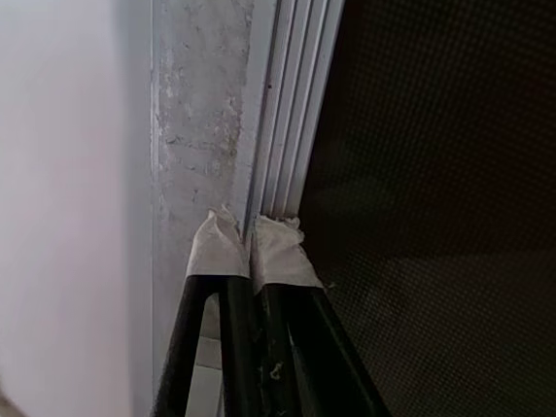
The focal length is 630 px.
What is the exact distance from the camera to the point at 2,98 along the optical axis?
61.1cm

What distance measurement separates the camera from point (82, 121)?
21.96 inches

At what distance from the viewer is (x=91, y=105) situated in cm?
53.9

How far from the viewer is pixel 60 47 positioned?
52.4 cm

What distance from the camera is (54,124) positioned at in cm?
58.1

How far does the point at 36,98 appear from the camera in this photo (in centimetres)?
58.0

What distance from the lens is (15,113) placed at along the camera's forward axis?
2.004 ft

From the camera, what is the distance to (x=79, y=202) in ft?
2.06

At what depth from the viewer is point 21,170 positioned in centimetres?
66.5
